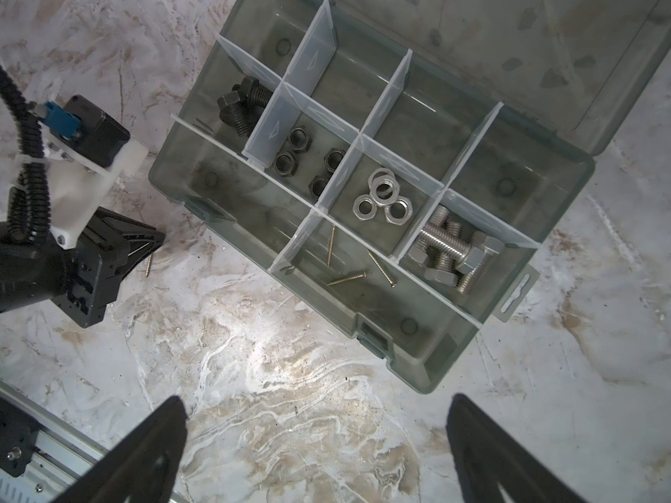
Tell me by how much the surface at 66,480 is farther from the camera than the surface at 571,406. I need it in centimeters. 7.4 centimeters
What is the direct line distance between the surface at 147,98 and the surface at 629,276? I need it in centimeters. 48.0 centimeters
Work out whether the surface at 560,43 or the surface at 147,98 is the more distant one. the surface at 147,98
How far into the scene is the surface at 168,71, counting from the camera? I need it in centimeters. 29.1 centimeters
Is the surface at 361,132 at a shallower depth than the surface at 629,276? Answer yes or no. yes
